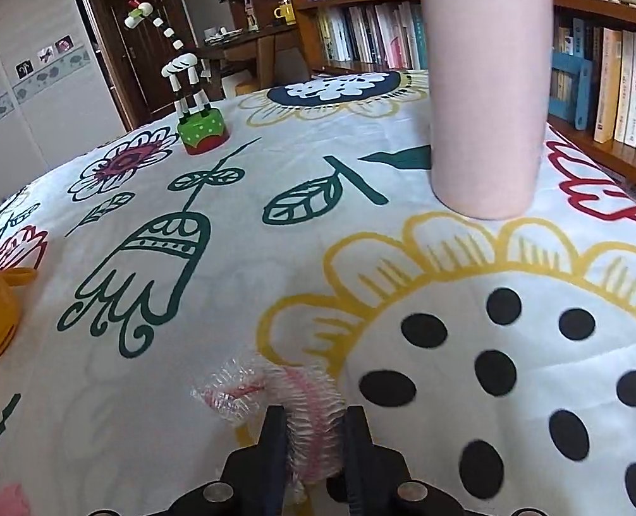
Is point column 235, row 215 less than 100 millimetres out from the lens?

no

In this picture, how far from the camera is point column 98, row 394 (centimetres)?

Depth: 15.6 centimetres.

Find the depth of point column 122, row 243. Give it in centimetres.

Roughly 25.3 centimetres from the viewpoint.

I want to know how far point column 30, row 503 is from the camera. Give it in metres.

0.114 metres, roughly.

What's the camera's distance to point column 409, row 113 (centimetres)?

Roughly 33.2 centimetres.

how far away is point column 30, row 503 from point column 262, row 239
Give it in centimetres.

They're about 18.7 centimetres apart.

